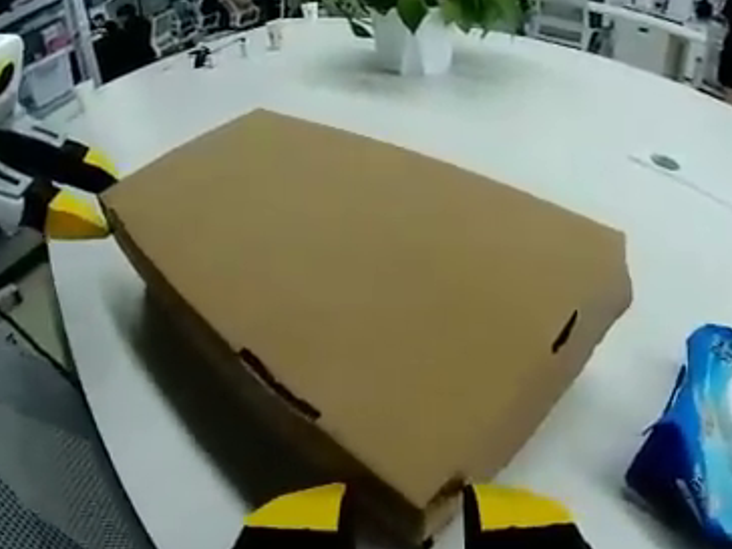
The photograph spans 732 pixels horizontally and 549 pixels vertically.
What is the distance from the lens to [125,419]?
0.23 m

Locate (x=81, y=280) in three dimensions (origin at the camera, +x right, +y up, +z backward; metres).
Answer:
(-0.278, -0.001, -0.345)

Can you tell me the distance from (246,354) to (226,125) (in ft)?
0.79

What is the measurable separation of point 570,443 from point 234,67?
1.06 metres

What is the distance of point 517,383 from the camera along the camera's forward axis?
0.399ft

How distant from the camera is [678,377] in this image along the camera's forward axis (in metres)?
0.20

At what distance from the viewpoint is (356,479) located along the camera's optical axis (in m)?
0.12

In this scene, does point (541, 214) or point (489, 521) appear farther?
point (541, 214)

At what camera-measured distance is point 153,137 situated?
2.032 feet

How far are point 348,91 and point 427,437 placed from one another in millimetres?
638

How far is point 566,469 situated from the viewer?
0.588 ft

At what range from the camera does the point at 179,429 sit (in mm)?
222

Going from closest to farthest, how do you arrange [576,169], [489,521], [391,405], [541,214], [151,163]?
[489,521] → [391,405] → [541,214] → [151,163] → [576,169]

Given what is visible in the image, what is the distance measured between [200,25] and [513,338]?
6.83 m

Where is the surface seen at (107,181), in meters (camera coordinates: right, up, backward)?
(-0.197, 0.072, -0.274)

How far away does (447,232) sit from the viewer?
0.18 metres

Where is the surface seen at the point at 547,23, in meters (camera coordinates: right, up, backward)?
(1.368, 2.016, -2.685)

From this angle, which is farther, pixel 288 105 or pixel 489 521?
pixel 288 105

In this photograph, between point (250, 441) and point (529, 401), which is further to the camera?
point (250, 441)

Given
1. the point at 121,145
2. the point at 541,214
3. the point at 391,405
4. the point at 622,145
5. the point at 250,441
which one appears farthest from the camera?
the point at 121,145

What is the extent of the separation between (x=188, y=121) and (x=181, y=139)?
0.08 meters

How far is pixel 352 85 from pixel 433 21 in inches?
6.98

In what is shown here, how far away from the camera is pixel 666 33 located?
6.587 ft
